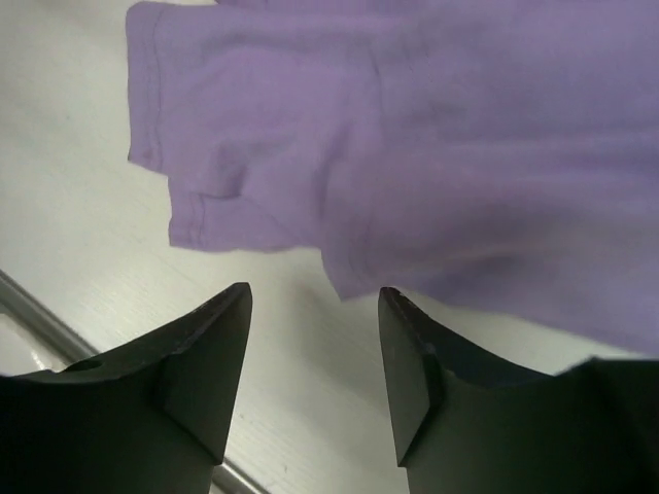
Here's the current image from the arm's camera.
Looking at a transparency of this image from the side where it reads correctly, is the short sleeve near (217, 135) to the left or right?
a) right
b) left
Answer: b) left
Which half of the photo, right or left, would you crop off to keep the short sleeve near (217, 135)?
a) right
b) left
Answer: a) right
